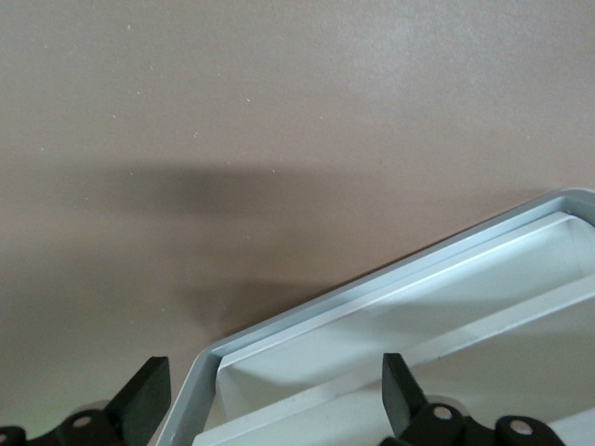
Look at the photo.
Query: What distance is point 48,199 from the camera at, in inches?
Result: around 9.7 inches
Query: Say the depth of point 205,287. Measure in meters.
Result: around 0.266 meters
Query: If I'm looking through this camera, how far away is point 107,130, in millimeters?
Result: around 230 millimeters
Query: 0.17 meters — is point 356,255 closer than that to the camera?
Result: no
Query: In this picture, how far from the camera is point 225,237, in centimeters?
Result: around 25.2 centimeters
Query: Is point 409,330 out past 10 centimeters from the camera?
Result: yes
